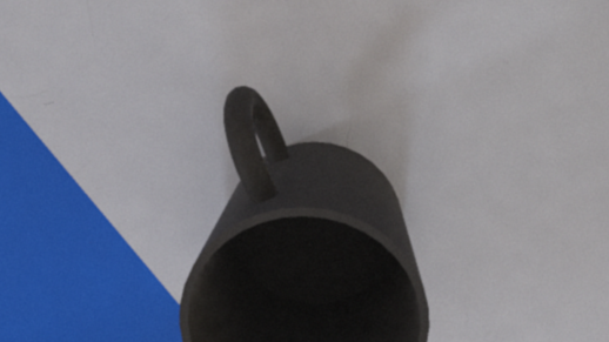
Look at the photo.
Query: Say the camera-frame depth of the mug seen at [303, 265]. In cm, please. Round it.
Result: 29 centimetres.
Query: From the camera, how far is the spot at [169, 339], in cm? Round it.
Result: 31 centimetres.
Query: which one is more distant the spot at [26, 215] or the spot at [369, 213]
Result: The spot at [26, 215].
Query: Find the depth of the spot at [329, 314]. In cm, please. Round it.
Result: 28 centimetres.
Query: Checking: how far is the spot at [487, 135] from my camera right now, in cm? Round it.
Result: 27 centimetres.
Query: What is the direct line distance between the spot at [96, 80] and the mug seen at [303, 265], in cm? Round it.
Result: 13 centimetres.
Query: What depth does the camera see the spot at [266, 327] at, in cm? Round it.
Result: 26 centimetres.
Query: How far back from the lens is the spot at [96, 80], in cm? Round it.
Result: 27 centimetres.
